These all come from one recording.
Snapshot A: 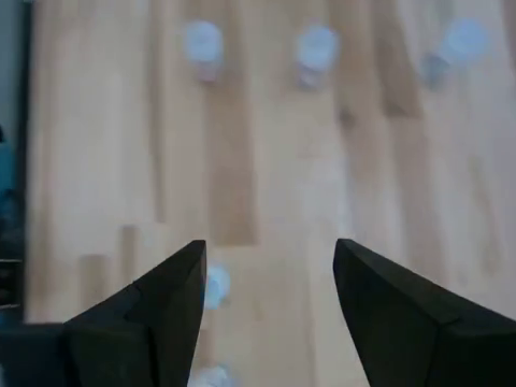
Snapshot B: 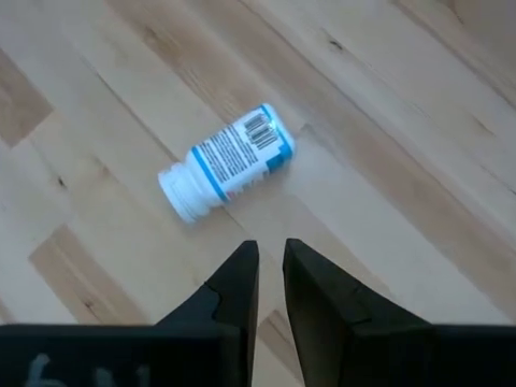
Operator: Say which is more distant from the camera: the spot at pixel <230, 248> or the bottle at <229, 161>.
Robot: the spot at pixel <230, 248>
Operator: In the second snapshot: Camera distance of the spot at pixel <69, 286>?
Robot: 24.5 centimeters
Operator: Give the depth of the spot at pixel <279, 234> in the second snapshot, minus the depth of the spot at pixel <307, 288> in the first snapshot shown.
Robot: -7.8 centimeters
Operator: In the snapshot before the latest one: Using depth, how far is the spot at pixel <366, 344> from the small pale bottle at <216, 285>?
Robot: 25.6 centimeters
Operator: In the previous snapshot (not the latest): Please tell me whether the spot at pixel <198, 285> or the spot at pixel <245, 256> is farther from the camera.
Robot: the spot at pixel <245, 256>
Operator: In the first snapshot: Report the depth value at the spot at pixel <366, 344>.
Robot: 8.5 centimeters
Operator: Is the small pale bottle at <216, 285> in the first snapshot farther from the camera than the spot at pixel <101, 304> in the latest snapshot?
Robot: yep
